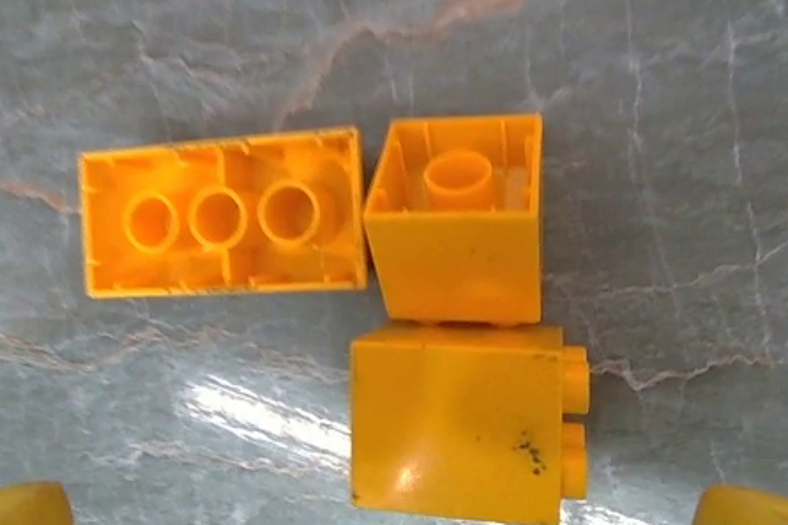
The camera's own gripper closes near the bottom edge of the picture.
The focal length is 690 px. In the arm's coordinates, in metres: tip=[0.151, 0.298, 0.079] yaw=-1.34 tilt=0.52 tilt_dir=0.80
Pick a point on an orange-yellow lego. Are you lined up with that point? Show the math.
Orange-yellow lego: at (463, 433)
Spot straight below the gripper: (437, 450)
Error right in the picture ≈ 0.005 m
Error up in the picture ≈ 0.003 m
Picture right, in the arm's axes = (cos(yaw), sin(yaw)) = (cos(-1.34), sin(-1.34)) = (0.229, -0.973)
Picture up, in the arm's axes = (-sin(yaw), cos(yaw)) = (0.973, 0.229)
Move = error right · picture right + error up · picture up = 0.005 · (0.229, -0.973) + 0.003 · (0.973, 0.229) = (0.004, -0.004) m
New position = tip + move = (0.151, 0.298) + (0.004, -0.004) = (0.155, 0.294) m
Distance to move = √(0.004² + (-0.004)²) = 0.006 m
Lined up (within 0.02 m)? 0.006 < 0.02, so yes
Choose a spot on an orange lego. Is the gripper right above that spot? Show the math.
Orange lego: at (255, 213)
Spot straight below the gripper: (437, 450)
Error right in the picture ≈ -0.040 m
Error up in the picture ≈ 0.043 m
Picture right, in the arm's axes = (cos(yaw), sin(yaw)) = (cos(-1.34), sin(-1.34)) = (0.229, -0.973)
Picture up, in the arm's axes = (-sin(yaw), cos(yaw)) = (0.973, 0.229)
Move = error right · picture right + error up · picture up = -0.040 · (0.229, -0.973) + 0.043 · (0.973, 0.229) = (0.033, 0.049) m
New position = tip + move = (0.151, 0.298) + (0.033, 0.049) = (0.184, 0.347) m
Distance to move = √(0.033² + 0.049²) = 0.059 m
Lined up (within 0.02 m)? 0.059 ≥ 0.02, so no
